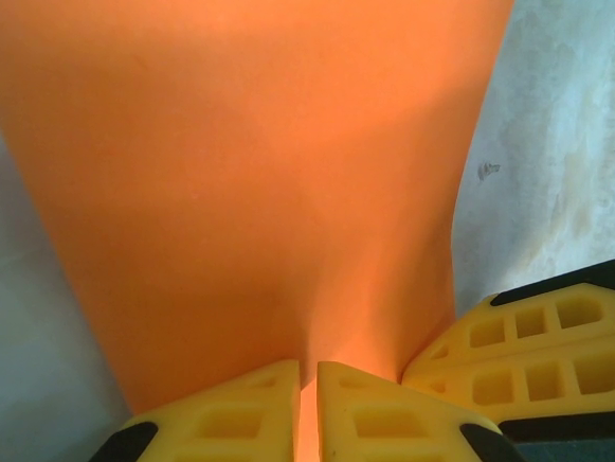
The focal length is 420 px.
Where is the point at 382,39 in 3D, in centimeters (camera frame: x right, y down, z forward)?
(1.7, -4.4, 9.4)

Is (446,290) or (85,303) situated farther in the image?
(446,290)

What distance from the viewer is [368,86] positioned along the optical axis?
0.09m

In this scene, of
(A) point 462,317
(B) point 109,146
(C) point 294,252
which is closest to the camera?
(B) point 109,146

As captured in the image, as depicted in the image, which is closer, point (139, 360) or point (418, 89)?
point (139, 360)

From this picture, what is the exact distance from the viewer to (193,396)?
0.07 m

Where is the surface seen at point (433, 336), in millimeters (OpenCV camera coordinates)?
(41, 34, 136)

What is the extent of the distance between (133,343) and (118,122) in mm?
36

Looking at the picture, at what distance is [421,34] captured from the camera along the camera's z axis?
0.337ft

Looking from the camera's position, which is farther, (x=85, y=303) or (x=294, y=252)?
(x=294, y=252)

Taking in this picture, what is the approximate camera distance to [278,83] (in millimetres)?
78

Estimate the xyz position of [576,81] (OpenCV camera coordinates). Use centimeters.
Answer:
(11.6, -6.5, 17.8)

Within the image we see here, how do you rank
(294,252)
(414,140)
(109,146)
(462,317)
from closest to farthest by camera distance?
(109,146) < (294,252) < (414,140) < (462,317)

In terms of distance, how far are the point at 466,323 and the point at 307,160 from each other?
77 mm

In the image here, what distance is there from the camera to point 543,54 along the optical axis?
0.496 ft

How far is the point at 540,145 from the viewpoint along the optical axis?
16.5cm

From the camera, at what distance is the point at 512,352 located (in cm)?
10.6

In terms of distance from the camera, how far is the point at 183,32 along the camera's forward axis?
64 millimetres

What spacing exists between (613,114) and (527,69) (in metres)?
0.12

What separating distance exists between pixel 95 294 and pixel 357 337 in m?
0.07

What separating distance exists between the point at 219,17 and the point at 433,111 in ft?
0.22

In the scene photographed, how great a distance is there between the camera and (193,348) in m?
0.08

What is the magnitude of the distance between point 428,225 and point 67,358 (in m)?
0.10
